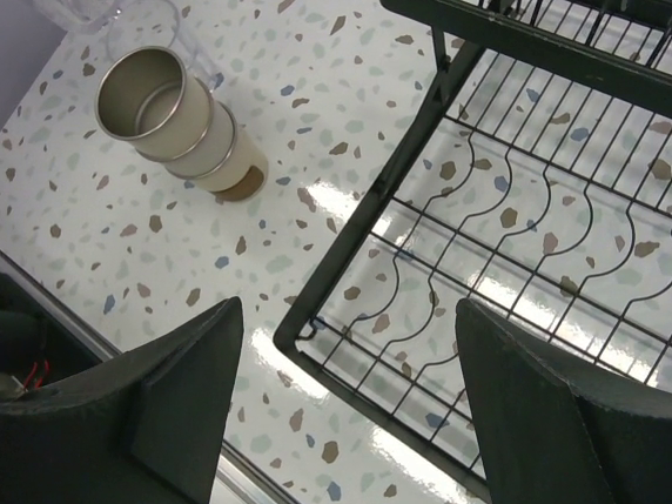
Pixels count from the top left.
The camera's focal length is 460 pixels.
- What's the range from the camera to the point at (15,65)? [centimetres] Format: JSON
- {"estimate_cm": 61.5}
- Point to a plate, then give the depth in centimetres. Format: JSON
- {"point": null, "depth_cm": null}
